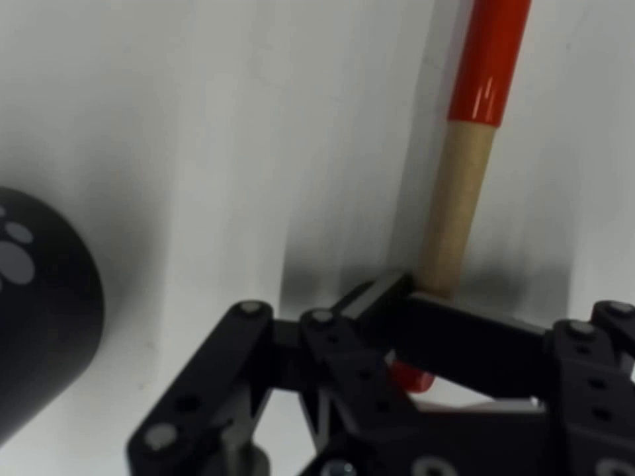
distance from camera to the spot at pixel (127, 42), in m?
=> 0.156
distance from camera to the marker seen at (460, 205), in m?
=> 0.144
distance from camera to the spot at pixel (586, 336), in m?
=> 0.121
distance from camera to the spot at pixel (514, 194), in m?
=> 0.156
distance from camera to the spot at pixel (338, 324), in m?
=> 0.122
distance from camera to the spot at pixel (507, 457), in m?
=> 0.087
